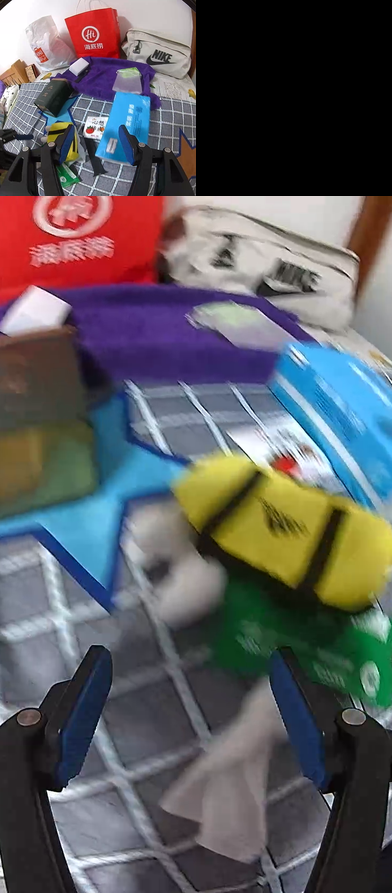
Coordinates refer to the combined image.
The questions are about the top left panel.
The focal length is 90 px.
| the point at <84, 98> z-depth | 11.9 in |
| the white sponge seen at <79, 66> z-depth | 15.0 in |
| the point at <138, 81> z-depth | 10.8 in |
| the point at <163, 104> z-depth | 9.1 in |
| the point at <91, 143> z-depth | 7.9 in |
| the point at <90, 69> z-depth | 16.2 in |
